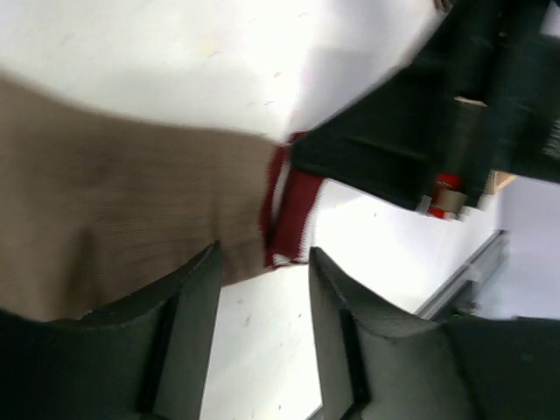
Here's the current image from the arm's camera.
[INFO] the brown sock located at column 114, row 227 observed depth: 143mm
[INFO] the point at column 235, row 340 range from camera: 201mm
[INFO] camera depth of the point at column 450, row 276: 454mm
